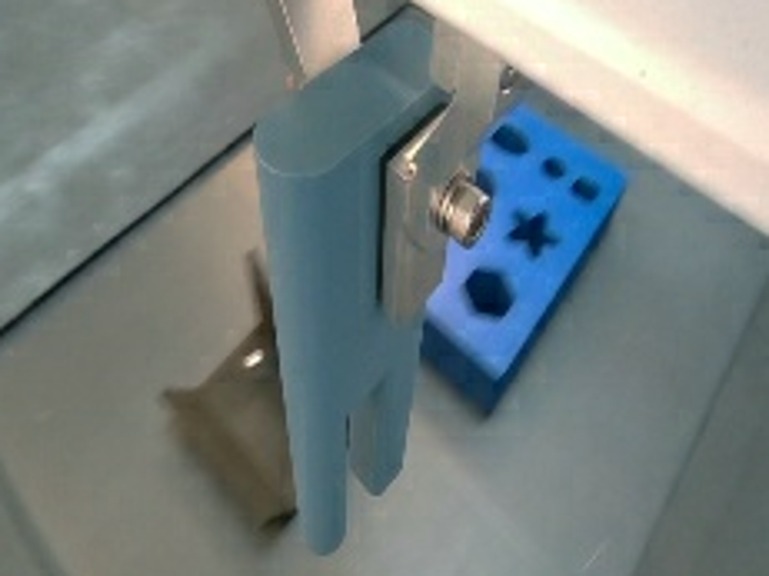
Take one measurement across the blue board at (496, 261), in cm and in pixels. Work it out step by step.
Real span ~ 23.0 cm
Endpoints: (433, 364), (572, 140)
Span in the image = sqrt((572 - 433)**2 + (364 - 140)**2) = 264 px
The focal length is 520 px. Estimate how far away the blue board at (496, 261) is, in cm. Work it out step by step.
Distance = focal length * real span / span in the image = 520 * 23.0 / 264 = 45.3 cm
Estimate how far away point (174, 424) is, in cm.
43.2
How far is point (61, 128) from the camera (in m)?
0.492
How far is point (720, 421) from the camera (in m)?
0.414
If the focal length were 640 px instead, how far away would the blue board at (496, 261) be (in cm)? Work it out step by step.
Distance = focal length * real span / span in the image = 640 * 23.0 / 264 = 55.8 cm
